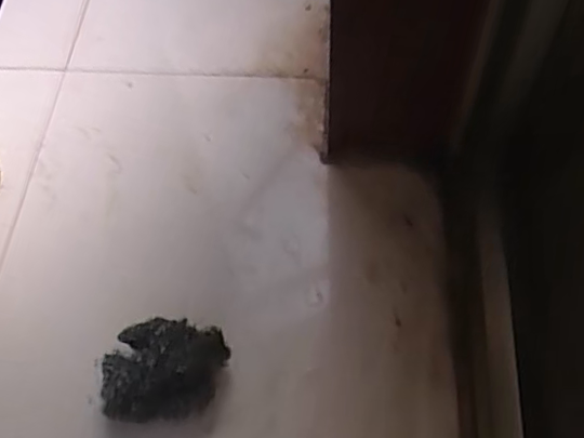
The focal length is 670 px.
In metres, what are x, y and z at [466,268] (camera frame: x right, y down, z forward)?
(0.147, 0.042, 0.560)

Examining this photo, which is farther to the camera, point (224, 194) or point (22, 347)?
point (224, 194)

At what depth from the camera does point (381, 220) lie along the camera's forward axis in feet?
1.96

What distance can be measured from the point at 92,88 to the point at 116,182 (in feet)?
0.39

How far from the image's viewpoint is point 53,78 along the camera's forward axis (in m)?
0.70

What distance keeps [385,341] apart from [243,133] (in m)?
0.25

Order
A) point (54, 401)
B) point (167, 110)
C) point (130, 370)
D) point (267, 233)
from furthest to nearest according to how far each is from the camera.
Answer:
point (167, 110)
point (267, 233)
point (54, 401)
point (130, 370)

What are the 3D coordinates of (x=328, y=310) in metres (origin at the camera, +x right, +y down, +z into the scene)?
(0.031, 0.078, 0.565)

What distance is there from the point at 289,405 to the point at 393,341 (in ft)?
0.33

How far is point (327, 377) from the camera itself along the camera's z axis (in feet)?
1.75

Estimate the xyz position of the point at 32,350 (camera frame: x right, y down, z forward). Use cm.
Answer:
(-21.8, 11.1, 55.8)

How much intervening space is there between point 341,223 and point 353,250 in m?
0.03

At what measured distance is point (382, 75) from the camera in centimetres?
54.9

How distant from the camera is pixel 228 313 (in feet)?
1.85

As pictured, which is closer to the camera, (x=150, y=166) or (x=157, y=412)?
(x=157, y=412)

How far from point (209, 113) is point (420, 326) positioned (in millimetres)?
298

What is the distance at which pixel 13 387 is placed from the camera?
1.776ft

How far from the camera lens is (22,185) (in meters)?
0.64

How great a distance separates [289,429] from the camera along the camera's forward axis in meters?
0.51

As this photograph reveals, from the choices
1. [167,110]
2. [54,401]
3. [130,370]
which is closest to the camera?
[130,370]

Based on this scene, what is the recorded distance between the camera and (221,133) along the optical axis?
2.142ft

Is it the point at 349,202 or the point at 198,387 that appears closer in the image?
the point at 198,387

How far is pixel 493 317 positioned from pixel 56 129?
45.1cm
